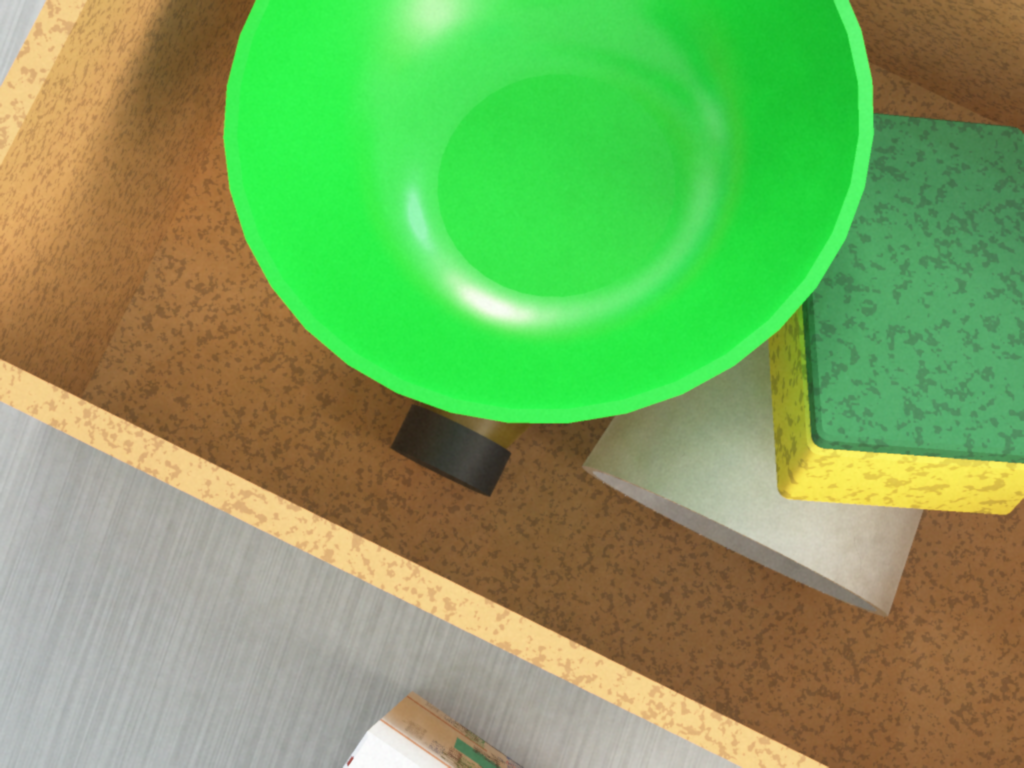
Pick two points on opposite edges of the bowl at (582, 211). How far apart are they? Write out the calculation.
Actual span ≈ 13.3 cm
Opposite edges: (237, 211), (855, 211)
Span in the image = 855 − 237 = 618 px
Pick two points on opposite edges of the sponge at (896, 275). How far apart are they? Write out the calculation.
Actual span ≈ 9.1 cm
Opposite edges: (896, 115), (896, 506)
Span in the image = 506 − 115 = 391 px
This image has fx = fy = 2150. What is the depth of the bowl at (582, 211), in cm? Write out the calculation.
Depth = focal length × actual span ÷ span in the image = 2150 × 13.3 ÷ 618 = 46.3 cm
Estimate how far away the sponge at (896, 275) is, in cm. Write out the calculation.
Depth = focal length × actual span ÷ span in the image = 2150 × 9.1 ÷ 391 = 50.0 cm
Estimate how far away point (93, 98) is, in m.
0.479
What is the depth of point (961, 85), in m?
0.595
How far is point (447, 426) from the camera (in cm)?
56.4
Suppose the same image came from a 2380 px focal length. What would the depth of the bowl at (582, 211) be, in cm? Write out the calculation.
Depth = focal length × actual span ÷ span in the image = 2380 × 13.3 ÷ 618 = 51.2 cm
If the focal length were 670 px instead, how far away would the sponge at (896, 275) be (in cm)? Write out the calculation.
Depth = focal length × actual span ÷ span in the image = 670 × 9.1 ÷ 391 = 15.6 cm
